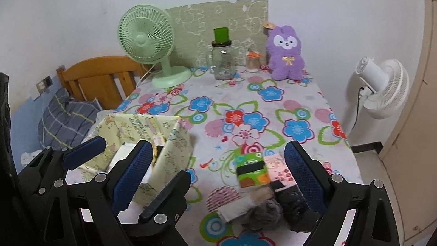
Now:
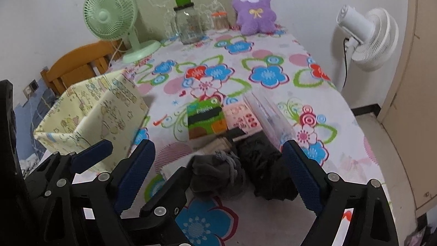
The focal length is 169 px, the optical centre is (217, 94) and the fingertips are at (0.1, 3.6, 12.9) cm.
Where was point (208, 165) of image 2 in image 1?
[266, 213]
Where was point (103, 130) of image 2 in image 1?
[166, 178]
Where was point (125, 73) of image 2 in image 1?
[180, 121]
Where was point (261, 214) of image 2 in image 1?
[291, 241]
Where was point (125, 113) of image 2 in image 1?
[180, 158]
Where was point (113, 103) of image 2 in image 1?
[173, 152]
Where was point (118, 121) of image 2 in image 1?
[175, 167]
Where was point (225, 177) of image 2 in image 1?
[274, 219]
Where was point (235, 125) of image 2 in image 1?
[276, 178]
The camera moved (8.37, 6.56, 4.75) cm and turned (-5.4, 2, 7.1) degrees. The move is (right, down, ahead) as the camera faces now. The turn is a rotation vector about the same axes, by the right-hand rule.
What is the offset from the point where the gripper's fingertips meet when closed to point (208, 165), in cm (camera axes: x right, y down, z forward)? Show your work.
Match in image 1: (266, 213)
Lens distortion: too large to triangulate
Depth ≈ 14.6 cm
Right of the camera ≈ -0.8 cm
Down from the camera ≈ 6.5 cm
From the fingertips = (right, down, depth) - fingertips = (-0.8, 6.5, 14.6) - (0.1, 3.6, 12.9) = (-0.9, 2.9, 1.7) cm
If I closed now, would that point be between the fingertips? no
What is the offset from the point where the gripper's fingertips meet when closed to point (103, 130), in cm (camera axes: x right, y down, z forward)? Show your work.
Match in image 1: (166, 178)
Lens distortion: too large to triangulate
Depth ≈ 18.7 cm
Right of the camera ≈ -15.6 cm
Down from the camera ≈ 4.9 cm
From the fingertips = (right, down, depth) - fingertips = (-15.6, 4.9, 18.7) - (0.1, 3.6, 12.9) = (-15.7, 1.3, 5.8) cm
If I closed now, would that point be between the fingertips? no
